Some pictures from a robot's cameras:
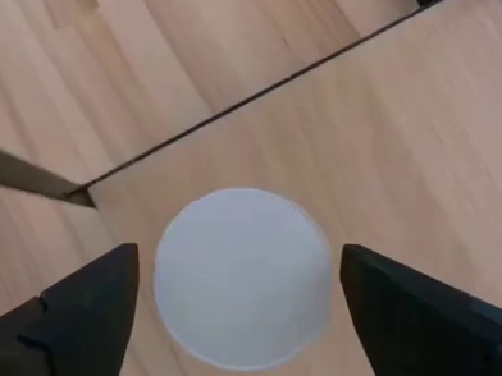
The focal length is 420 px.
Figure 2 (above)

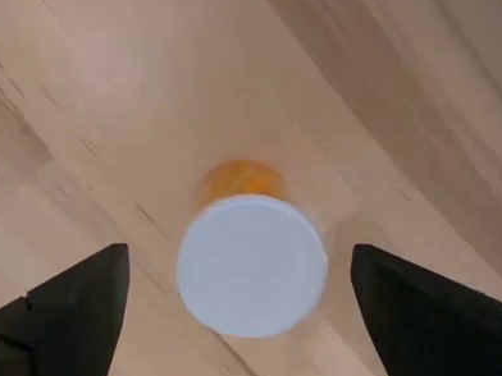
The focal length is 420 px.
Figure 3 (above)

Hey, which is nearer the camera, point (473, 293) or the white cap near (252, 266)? Closer: point (473, 293)
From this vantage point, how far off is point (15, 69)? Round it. Roughly 6 inches.
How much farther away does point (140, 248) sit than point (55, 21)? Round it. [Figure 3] It's 1 inch farther away.
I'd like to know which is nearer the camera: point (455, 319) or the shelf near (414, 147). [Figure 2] Point (455, 319), it seems.
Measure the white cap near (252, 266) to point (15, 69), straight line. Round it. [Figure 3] I'd say 5 inches.
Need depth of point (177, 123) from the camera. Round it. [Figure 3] It's about 7 inches away.
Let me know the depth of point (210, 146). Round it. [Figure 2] Depth: 7 inches.
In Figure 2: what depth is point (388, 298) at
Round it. 3 inches or so.
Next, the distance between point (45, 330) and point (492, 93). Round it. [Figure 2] Close to 8 inches.
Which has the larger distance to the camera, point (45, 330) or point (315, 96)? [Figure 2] Looks like point (315, 96).
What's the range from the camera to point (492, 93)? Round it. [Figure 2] Approximately 8 inches.
